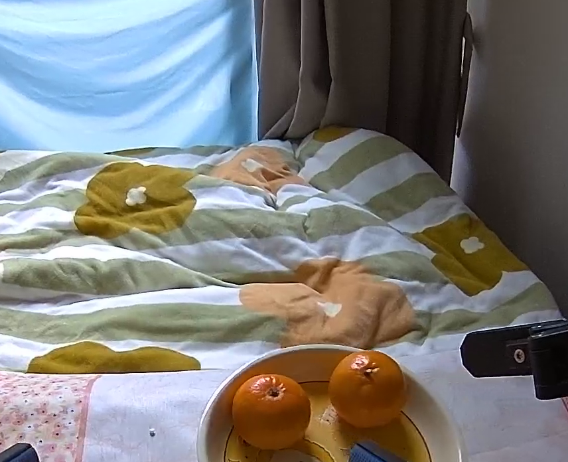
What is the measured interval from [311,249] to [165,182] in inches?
13.40

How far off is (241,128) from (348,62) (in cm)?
46.3

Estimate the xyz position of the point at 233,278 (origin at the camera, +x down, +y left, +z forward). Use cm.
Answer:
(8.2, 8.6, 84.9)

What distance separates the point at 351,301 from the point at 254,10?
34.51 inches

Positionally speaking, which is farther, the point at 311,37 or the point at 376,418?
the point at 311,37

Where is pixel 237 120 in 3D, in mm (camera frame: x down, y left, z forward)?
(-356, 139, 1560)

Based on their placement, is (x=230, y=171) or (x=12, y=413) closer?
(x=12, y=413)

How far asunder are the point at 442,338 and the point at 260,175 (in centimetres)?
60.2

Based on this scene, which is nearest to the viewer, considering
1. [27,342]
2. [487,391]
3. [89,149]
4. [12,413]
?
[12,413]

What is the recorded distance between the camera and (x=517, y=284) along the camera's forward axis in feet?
2.737

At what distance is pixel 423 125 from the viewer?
1.487 m

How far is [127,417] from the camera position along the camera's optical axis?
0.368 m

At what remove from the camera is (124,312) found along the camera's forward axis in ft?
2.423

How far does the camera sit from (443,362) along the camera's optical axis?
1.511ft

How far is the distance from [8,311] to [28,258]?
12.1 centimetres

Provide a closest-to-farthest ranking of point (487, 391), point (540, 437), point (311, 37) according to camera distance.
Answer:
point (540, 437) < point (487, 391) < point (311, 37)

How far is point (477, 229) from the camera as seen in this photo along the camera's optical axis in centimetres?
101.6

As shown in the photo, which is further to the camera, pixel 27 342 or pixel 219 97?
pixel 219 97

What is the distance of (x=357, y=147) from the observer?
3.986 ft

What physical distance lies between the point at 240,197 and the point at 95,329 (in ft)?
1.310

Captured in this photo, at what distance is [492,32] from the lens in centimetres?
124.5

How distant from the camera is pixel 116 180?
3.405 feet

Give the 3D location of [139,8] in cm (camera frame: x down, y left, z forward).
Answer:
(-68.9, 39.3, 134.4)
